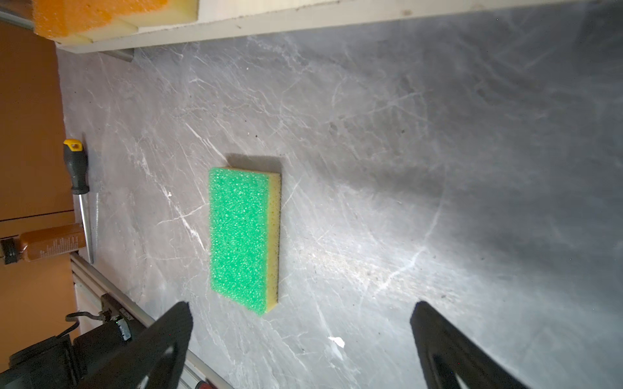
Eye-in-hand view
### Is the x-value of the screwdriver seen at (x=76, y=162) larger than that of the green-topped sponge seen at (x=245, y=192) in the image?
No.

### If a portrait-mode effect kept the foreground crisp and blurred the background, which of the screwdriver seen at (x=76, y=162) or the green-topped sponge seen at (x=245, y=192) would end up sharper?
The green-topped sponge.

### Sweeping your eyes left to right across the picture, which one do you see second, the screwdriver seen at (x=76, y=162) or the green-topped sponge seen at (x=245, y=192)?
The green-topped sponge.

